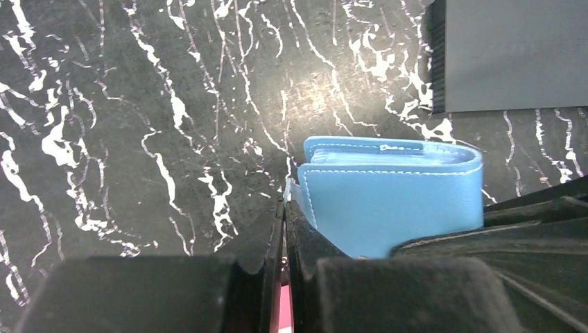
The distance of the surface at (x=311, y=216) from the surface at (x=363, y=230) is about 0.025 metres.
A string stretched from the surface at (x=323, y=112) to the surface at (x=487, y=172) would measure 0.166 metres.
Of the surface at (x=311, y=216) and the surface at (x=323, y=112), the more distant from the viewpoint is the surface at (x=323, y=112).
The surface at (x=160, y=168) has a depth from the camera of 0.289 metres.
